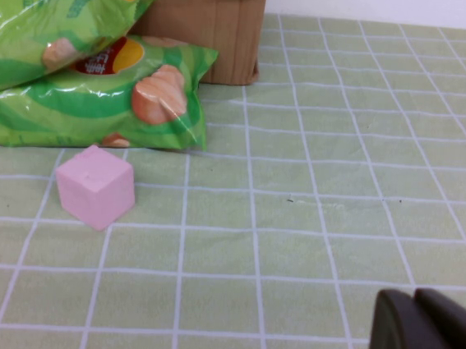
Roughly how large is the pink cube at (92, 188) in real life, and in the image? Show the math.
Actual size: about 5.3 cm
Edge pixels: (65, 209), (128, 162)
Apparent size = sqrt((128 - 65)^2 + (209 - 162)^2) = 79 px
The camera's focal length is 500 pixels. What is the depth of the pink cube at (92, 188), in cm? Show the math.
Distance = focal length * actual size / apparent size = 500 * 5.3 / 79 = 33.5 cm
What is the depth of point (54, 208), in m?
0.336
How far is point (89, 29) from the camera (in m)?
0.301
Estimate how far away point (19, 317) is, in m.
0.274
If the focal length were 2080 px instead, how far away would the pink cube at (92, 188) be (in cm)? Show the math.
Distance = focal length * actual size / apparent size = 2080 * 5.3 / 79 = 139.5 cm
